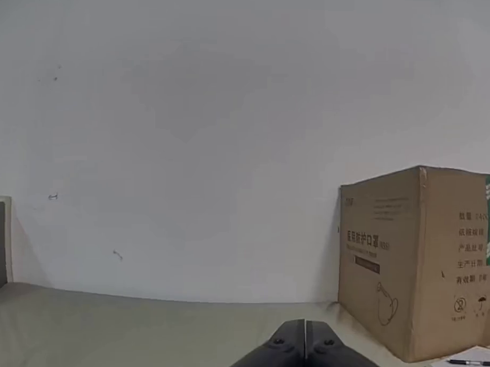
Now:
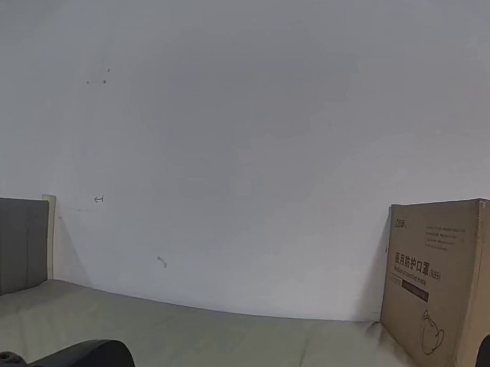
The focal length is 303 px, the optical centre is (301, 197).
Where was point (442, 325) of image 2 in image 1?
[395, 294]
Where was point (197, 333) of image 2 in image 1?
[154, 321]
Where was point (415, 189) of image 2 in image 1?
[363, 169]
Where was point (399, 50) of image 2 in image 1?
[344, 36]
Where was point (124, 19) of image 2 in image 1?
[75, 17]
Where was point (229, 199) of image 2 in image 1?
[180, 188]
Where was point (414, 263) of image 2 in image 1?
[364, 239]
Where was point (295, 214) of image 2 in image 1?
[246, 200]
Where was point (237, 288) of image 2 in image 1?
[193, 277]
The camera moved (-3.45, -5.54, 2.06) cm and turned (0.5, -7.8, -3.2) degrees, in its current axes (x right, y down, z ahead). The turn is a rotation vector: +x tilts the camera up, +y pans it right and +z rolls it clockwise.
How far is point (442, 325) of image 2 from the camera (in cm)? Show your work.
Same point in image 1: (395, 294)
Lens distortion: too large to triangulate
Depth ≈ 70.1 cm
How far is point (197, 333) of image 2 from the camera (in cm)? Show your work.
Same point in image 1: (154, 321)
Lens distortion: too large to triangulate
Depth ≈ 87.5 cm
